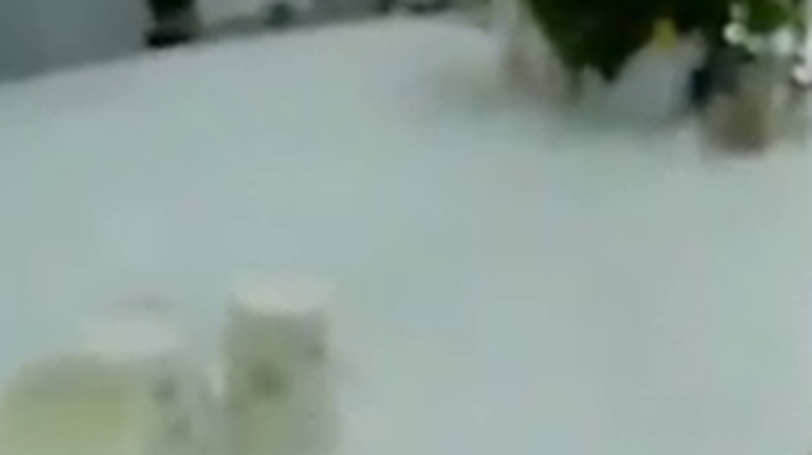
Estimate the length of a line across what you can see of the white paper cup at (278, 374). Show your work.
Real size ≈ 4.9 cm
Opposite edges: (225, 374), (330, 374)
Size in the image = 330 - 225 = 105 px
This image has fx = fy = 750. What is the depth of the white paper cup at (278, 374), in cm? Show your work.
Depth = focal length · real size / size in the image = 750 · 4.9 / 105 = 35.0 cm
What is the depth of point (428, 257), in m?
0.538
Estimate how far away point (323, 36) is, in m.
1.208
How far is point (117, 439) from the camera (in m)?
0.253
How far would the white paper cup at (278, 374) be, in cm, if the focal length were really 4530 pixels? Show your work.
Depth = focal length · real size / size in the image = 4530 · 4.9 / 105 = 211.4 cm
